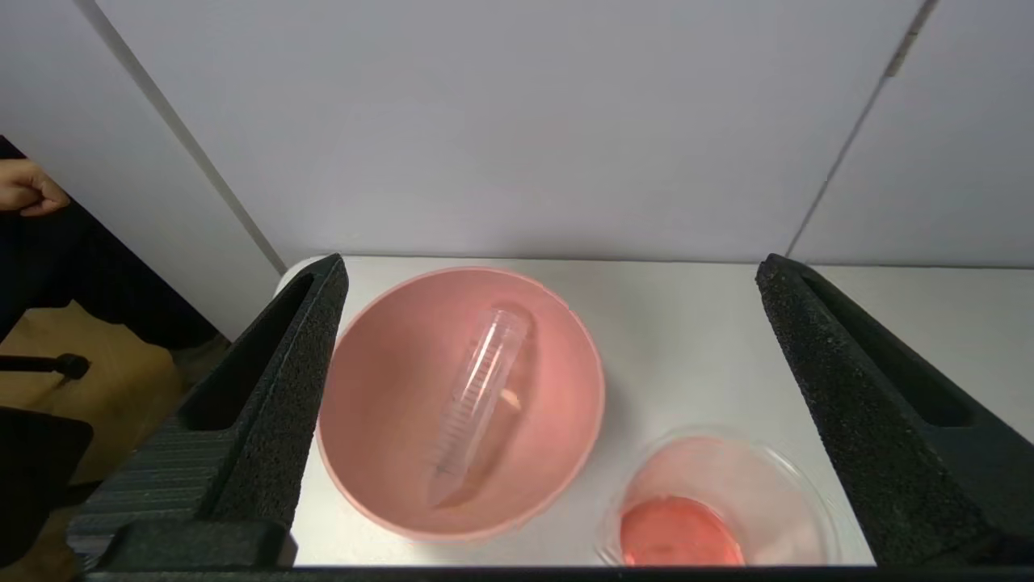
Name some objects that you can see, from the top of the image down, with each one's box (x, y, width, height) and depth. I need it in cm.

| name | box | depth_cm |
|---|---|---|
| pink bowl | [317, 268, 287, 272] | 32.4 |
| clear plastic tube | [428, 307, 102, 199] | 32.9 |
| clear plastic cup | [597, 428, 242, 138] | 29.5 |

